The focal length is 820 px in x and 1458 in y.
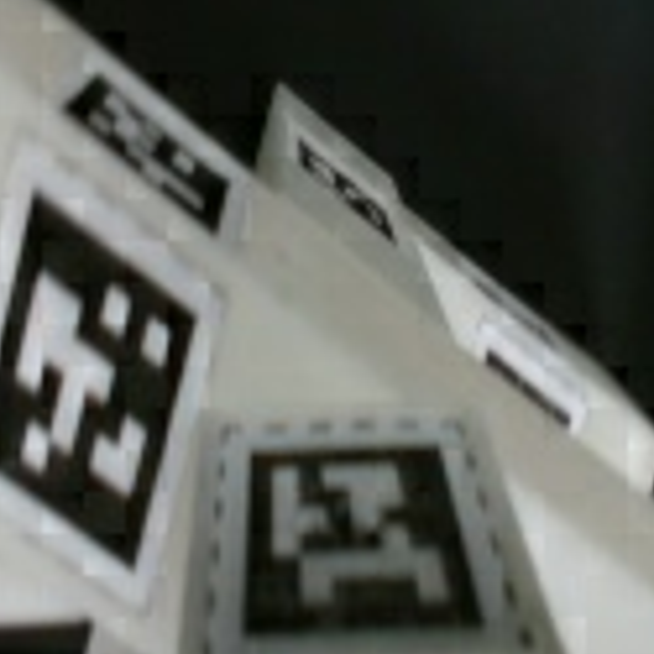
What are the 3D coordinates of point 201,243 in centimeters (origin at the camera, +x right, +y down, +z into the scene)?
(-1.7, -0.6, 11.2)

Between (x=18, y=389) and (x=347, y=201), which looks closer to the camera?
(x=18, y=389)

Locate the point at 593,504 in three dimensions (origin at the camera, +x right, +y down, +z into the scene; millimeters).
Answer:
(43, 16, 134)

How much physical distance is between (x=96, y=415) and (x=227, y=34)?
83 millimetres

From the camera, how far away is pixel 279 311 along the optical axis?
11.1 cm

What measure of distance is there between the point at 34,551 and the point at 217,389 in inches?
1.19

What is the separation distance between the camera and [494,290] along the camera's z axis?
0.631 feet

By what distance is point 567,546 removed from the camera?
0.421ft

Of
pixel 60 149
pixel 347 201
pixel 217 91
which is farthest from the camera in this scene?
pixel 217 91

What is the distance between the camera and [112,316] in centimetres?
11.3

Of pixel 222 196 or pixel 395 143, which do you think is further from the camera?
pixel 395 143

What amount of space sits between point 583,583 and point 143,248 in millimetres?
73

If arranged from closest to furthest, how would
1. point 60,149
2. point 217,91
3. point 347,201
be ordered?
point 60,149, point 347,201, point 217,91

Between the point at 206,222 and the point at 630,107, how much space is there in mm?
119

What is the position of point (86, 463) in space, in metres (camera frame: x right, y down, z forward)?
(-0.034, 0.011, 0.116)

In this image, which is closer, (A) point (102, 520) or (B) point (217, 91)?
(A) point (102, 520)

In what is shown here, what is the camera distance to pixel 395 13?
0.186 m

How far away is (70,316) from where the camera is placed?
11.3 cm

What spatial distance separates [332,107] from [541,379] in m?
0.058

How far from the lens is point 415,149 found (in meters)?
0.191

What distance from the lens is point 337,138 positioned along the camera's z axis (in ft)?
0.611

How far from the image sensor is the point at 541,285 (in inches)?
7.79
